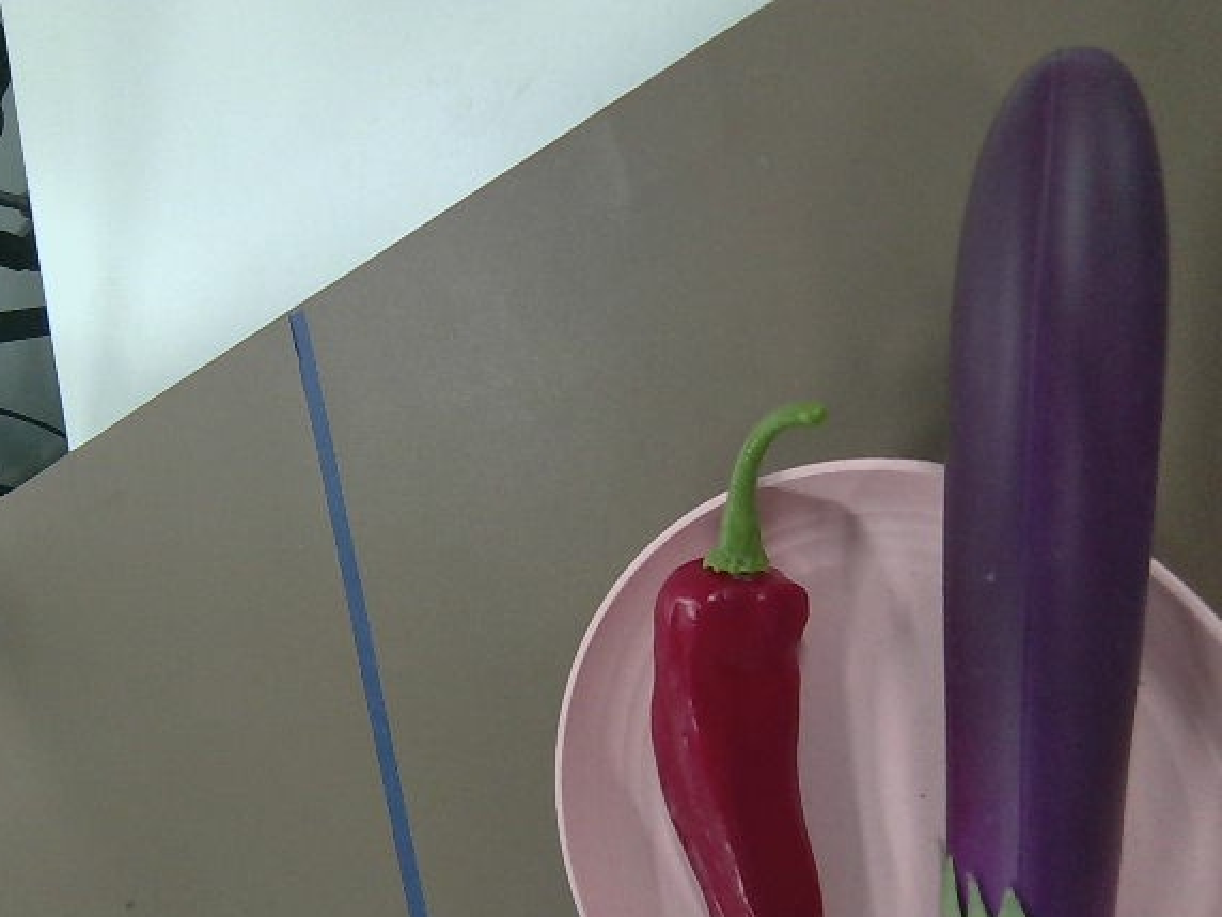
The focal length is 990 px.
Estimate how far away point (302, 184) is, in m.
0.586
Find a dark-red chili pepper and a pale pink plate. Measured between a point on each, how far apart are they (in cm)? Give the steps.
Dark-red chili pepper: pixel (731, 612), depth ≈ 26.9 cm
Pale pink plate: pixel (853, 526), depth ≈ 28.0 cm
Difference across the image ≈ 4.3 cm
Depth difference = 28.0 - 26.9 = 1.1 cm
Distance = √(difference across the image² + depth difference²) = √(4.3² + 1.1²) = 4.4 cm
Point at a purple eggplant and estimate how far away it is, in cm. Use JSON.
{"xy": [1058, 317], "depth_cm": 19.3}
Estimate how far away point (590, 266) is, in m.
0.345
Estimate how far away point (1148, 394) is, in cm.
19.4
